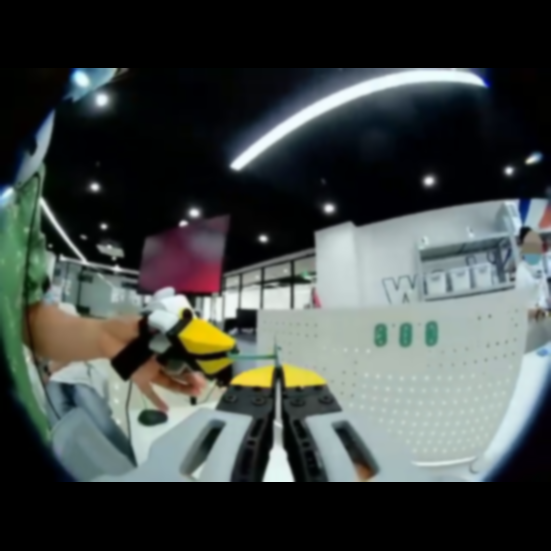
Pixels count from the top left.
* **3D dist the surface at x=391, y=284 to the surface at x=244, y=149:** 8.3 ft
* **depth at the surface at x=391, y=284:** 7.6 ft
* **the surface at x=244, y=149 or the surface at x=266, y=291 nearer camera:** The surface at x=244, y=149
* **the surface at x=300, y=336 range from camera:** 1.4 ft
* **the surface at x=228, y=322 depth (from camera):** 9.7 ft
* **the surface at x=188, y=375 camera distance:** 0.6 ft
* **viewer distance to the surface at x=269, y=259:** 16.5 ft
